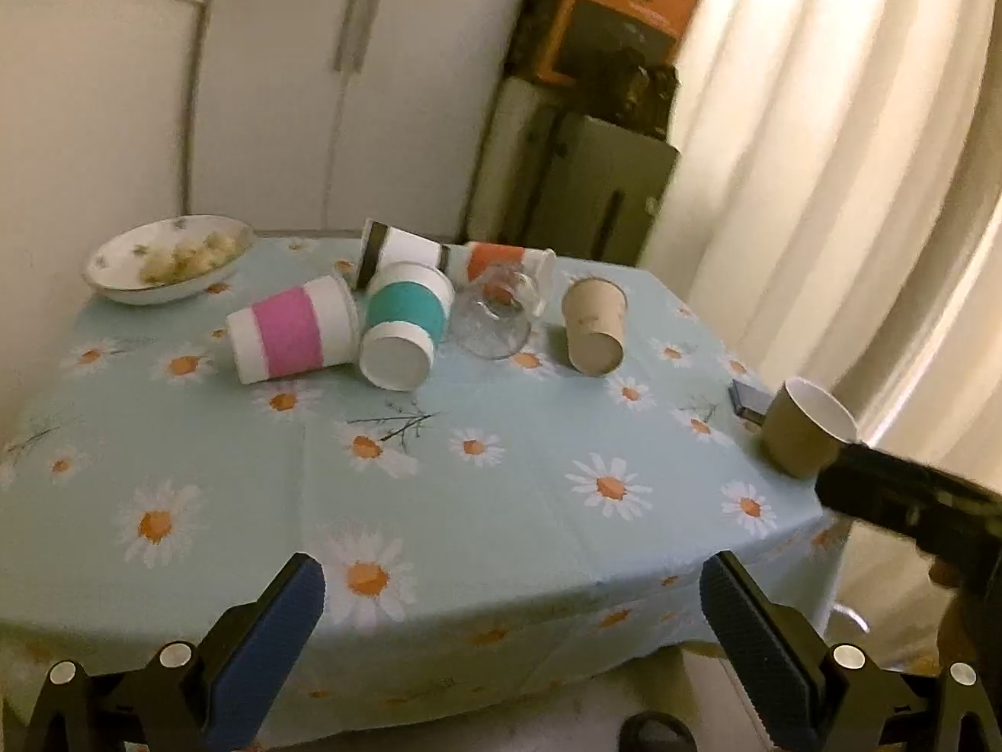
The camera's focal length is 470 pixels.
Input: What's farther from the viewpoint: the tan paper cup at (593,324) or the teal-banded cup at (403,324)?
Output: The tan paper cup.
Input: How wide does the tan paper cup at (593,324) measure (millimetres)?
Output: Roughly 57 mm.
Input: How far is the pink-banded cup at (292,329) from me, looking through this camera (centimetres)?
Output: Roughly 30.0 cm.
